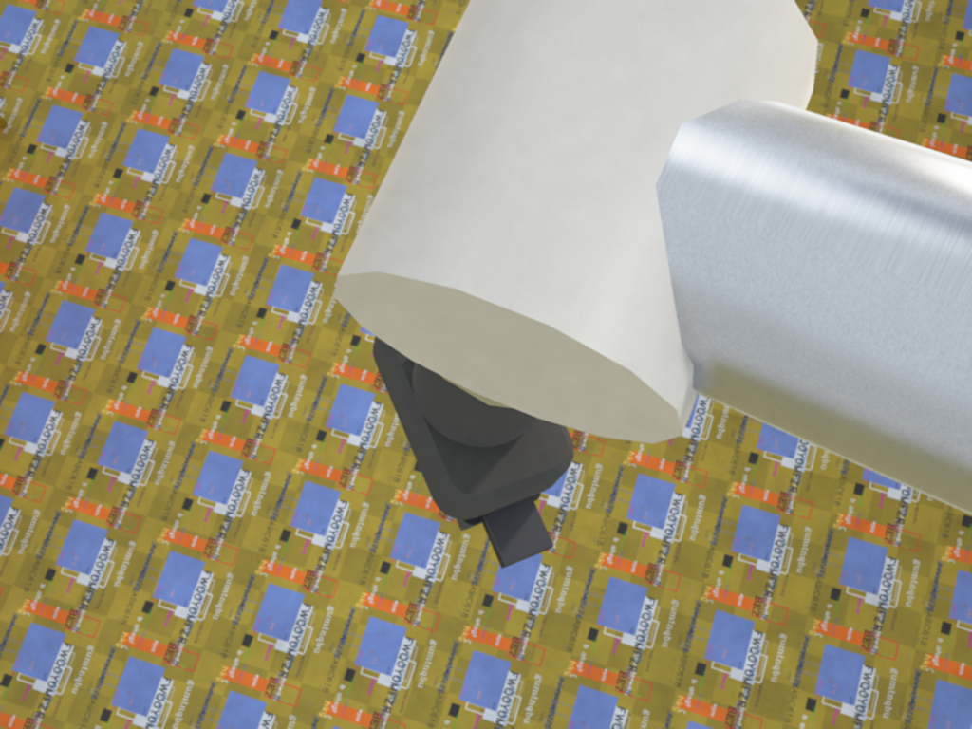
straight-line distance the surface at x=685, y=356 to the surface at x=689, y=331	7 mm
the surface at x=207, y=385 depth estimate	1548 mm
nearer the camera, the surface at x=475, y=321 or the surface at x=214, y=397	the surface at x=475, y=321
